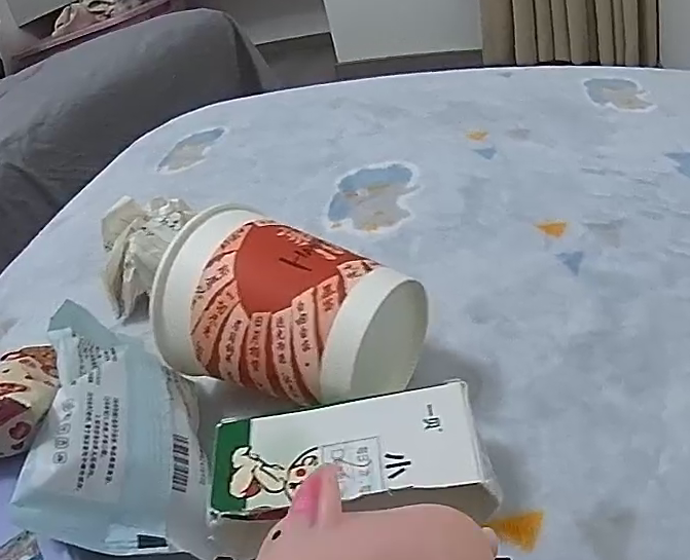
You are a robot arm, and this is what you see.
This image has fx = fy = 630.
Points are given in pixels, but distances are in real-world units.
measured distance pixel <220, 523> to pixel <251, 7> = 279.7 cm
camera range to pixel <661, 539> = 15.9 cm
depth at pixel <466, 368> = 23.6 cm
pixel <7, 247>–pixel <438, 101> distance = 54.2 cm
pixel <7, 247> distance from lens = 71.1 cm
